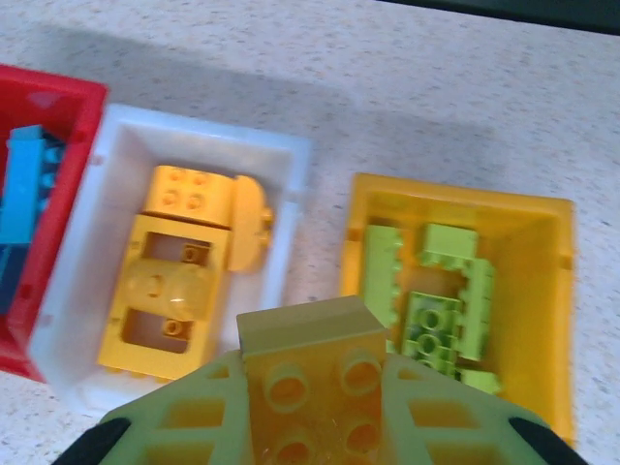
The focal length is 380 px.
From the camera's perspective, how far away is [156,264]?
0.744ft

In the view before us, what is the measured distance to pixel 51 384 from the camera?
0.208 metres

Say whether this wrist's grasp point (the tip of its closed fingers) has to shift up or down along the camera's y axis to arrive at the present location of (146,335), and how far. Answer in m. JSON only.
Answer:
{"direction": "down", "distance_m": 0.029}

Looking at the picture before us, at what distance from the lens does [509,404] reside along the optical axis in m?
0.067

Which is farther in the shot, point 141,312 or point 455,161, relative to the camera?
point 455,161

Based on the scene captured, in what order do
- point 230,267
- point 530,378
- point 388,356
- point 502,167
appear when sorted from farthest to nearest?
point 502,167 > point 230,267 > point 530,378 > point 388,356

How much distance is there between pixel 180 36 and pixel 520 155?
29.0cm

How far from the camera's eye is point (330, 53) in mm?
308

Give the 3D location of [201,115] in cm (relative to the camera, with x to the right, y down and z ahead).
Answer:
(-8.7, -9.5, 29.9)

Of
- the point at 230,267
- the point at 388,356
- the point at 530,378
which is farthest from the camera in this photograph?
the point at 230,267

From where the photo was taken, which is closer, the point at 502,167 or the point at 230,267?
the point at 230,267

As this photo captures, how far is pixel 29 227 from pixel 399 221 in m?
0.222

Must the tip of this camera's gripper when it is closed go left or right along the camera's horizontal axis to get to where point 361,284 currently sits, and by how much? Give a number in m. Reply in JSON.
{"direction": "right", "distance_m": 0.030}

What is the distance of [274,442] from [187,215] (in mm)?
198

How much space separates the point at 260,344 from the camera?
7.8 centimetres

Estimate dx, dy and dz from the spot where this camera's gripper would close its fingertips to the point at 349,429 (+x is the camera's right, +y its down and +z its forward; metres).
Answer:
(0.007, 0.008, -0.010)

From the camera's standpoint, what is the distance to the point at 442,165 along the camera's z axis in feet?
0.946

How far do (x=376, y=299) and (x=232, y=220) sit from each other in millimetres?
106

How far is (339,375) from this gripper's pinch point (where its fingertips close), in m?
0.016

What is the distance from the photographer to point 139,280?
22.4 cm

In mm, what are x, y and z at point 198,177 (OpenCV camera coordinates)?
(-73, -38, 244)

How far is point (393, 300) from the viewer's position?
26.1 centimetres

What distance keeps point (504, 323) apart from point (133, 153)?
0.253 metres

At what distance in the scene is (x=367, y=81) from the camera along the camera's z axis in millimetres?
303

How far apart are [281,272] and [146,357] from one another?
107 mm

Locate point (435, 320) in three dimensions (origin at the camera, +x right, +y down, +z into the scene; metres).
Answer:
(0.081, 0.055, 0.246)

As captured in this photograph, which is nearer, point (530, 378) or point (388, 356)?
point (388, 356)
